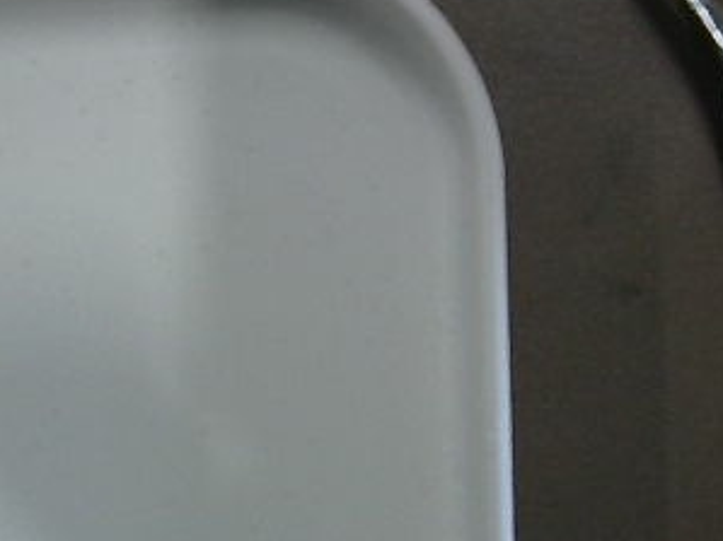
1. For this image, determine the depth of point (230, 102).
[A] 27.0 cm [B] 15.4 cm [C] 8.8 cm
B
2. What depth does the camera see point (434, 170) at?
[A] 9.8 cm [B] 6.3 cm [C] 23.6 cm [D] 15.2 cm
D
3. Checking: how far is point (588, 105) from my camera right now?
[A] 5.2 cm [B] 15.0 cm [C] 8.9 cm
B
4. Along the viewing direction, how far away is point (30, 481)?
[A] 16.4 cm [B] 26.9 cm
A
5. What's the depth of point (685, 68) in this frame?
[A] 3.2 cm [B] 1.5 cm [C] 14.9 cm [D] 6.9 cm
C
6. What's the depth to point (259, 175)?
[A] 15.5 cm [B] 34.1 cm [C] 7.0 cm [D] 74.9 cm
A
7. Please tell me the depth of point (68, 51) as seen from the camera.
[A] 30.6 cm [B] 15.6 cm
B
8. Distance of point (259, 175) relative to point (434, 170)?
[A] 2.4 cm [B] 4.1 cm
A
